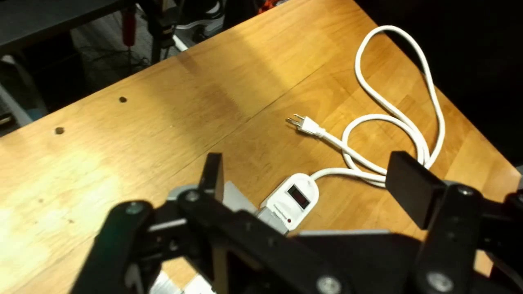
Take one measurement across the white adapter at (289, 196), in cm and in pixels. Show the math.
Physical size ≈ 5.3 cm
Opposite edges: (278, 186), (308, 212)
Size in pixels = √((308 - 278)² + (212 - 186)²) = 40 px
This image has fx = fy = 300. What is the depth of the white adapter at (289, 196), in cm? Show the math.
Depth = focal length × physical size / size in pixels = 300 × 5.3 / 40 = 39.8 cm
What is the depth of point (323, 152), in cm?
47.3
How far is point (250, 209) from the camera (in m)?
0.39
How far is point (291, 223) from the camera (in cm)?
37.5
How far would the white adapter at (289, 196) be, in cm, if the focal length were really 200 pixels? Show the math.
Depth = focal length × physical size / size in pixels = 200 × 5.3 / 40 = 26.5 cm
